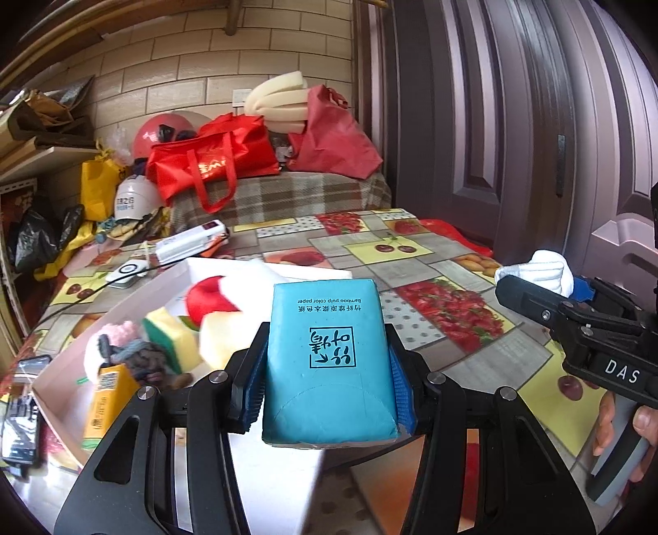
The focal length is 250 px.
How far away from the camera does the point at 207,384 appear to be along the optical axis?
71mm

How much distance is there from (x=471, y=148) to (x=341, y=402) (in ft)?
3.024

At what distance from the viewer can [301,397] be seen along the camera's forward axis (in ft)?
0.263

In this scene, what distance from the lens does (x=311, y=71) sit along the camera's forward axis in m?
0.909

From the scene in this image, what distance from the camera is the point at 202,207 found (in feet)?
2.174

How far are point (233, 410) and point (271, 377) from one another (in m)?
0.022

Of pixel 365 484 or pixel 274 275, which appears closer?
pixel 365 484

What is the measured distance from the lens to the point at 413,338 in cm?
25.4

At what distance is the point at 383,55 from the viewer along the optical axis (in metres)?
0.721

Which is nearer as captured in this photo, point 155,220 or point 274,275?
point 274,275

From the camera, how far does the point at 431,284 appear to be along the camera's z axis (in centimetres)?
36.2

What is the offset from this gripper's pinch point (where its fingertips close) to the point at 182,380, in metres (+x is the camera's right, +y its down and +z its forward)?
(-0.110, 0.051, 0.029)

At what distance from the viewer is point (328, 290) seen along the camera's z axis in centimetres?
11.2

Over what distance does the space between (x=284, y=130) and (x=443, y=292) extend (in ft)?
2.572

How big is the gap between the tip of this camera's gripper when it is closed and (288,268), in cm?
19.9

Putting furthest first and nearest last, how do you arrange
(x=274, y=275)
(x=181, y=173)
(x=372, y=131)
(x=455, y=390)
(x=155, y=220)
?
(x=372, y=131) → (x=155, y=220) → (x=181, y=173) → (x=274, y=275) → (x=455, y=390)

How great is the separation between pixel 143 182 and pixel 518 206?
1200 mm

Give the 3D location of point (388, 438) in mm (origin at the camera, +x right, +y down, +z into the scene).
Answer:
(22, 59, 72)

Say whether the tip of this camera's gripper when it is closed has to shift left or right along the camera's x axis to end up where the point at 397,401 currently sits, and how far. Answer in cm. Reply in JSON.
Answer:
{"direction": "right", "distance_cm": 2.7}

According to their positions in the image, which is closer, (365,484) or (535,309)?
(535,309)

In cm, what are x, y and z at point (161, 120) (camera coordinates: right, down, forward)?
(-56.3, -51.1, 62.3)

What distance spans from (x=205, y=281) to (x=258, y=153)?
0.575 m

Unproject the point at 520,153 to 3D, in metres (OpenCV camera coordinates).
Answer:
(0.566, -0.335, 0.512)

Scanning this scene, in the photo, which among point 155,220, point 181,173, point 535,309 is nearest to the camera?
point 535,309

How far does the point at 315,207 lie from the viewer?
2.615 ft

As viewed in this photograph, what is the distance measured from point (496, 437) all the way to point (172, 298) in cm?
37.1

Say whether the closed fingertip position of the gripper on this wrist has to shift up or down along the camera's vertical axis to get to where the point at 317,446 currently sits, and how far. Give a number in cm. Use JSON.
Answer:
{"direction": "down", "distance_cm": 2.9}
